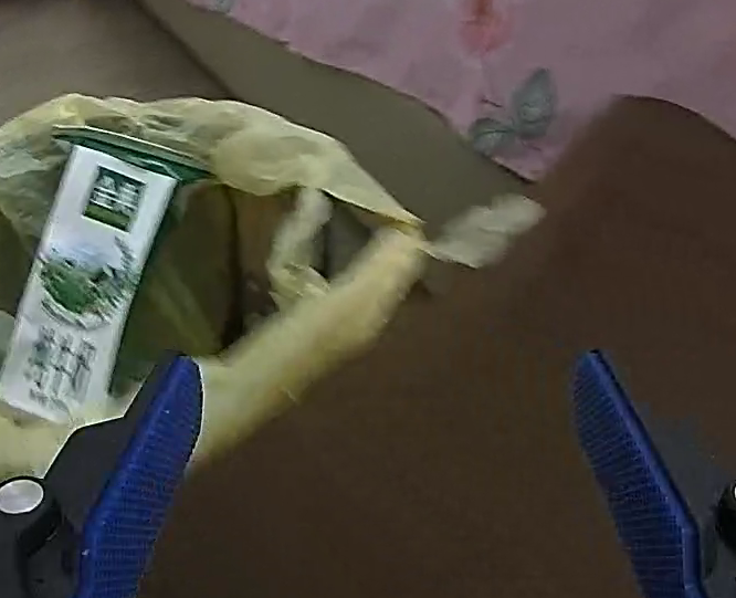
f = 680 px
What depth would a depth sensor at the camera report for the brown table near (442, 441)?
roughly 21.1 centimetres
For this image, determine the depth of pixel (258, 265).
roughly 32.6 centimetres
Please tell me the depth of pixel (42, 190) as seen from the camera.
roughly 32.8 centimetres
